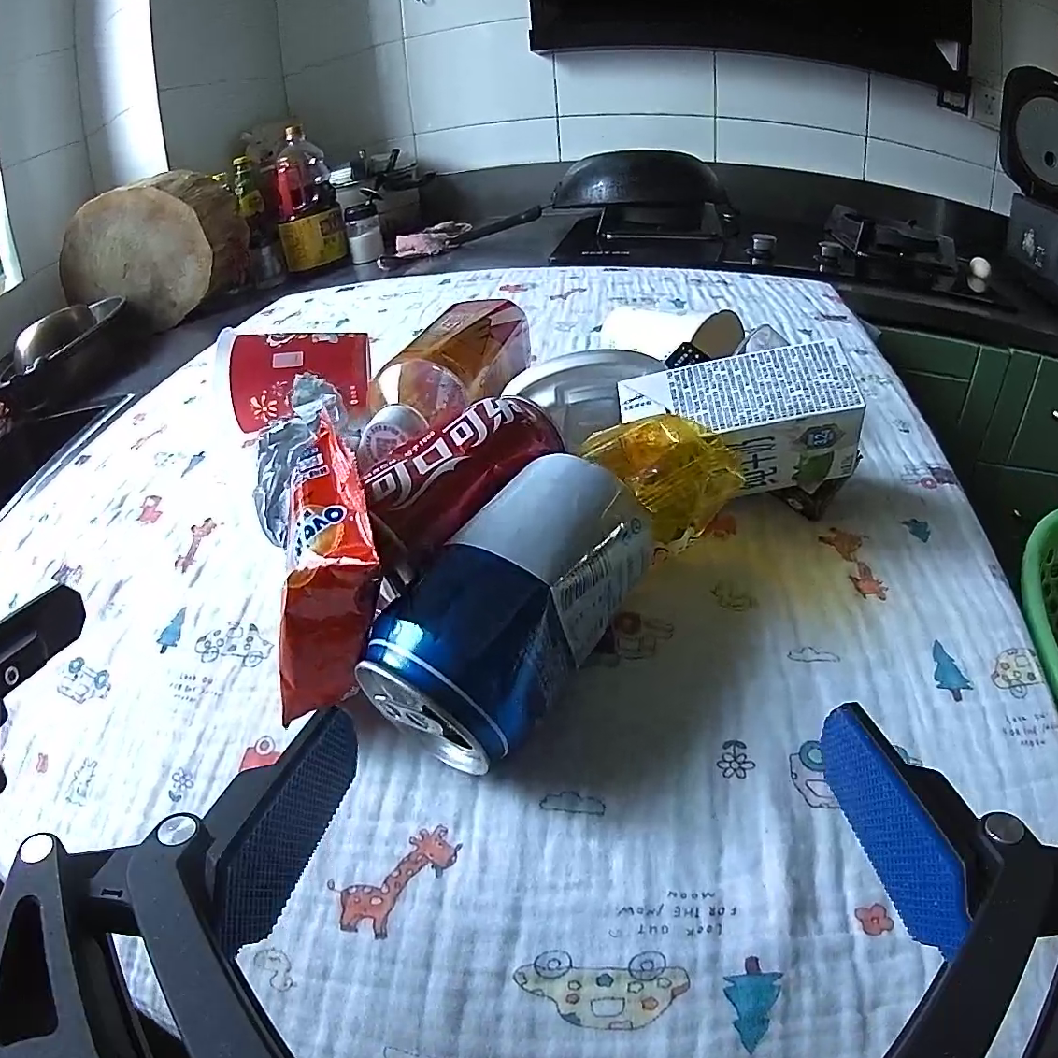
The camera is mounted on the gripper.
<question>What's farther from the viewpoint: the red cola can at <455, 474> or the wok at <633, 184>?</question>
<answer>The wok</answer>
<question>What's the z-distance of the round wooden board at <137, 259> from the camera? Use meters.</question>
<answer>0.667 m</answer>
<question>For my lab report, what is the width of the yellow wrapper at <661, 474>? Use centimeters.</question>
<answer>5.0 cm</answer>
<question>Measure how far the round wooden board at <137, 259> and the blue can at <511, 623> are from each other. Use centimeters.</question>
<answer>103.2 cm</answer>
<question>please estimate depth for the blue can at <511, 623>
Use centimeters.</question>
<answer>16.9 cm</answer>
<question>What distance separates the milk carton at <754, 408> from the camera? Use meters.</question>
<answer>0.231 m</answer>
